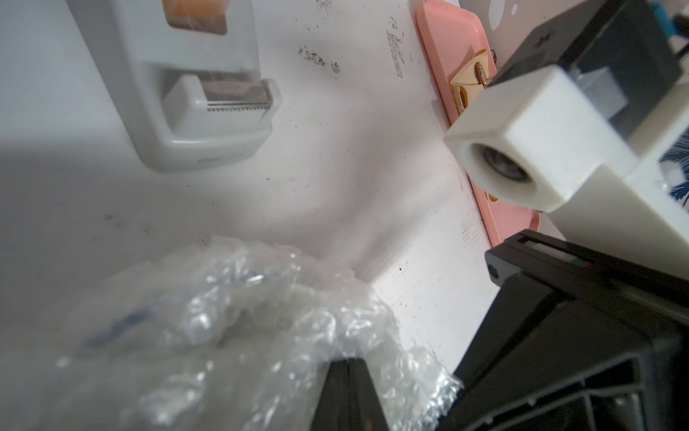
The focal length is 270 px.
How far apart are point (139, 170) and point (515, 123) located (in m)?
0.130

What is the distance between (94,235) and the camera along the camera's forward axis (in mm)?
93

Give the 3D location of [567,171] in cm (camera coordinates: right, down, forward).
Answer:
(5.6, -1.0, 6.7)

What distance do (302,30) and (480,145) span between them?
0.160 meters

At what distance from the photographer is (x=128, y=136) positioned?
106mm

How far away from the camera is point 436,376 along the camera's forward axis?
0.100 meters

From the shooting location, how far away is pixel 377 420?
0.065 metres

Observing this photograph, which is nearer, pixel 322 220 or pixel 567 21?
pixel 567 21

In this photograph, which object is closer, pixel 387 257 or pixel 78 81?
pixel 78 81

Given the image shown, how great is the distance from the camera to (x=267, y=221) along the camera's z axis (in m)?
0.140

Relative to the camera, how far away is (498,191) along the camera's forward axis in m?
0.091

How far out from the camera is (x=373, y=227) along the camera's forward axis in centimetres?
19.9

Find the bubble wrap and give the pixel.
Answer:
(233, 336)

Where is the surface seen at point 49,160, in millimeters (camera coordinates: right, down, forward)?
(-99, -17, 90)

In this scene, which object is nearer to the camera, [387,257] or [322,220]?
[322,220]

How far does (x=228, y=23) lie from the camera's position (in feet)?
0.357

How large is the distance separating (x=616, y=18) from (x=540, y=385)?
95 mm
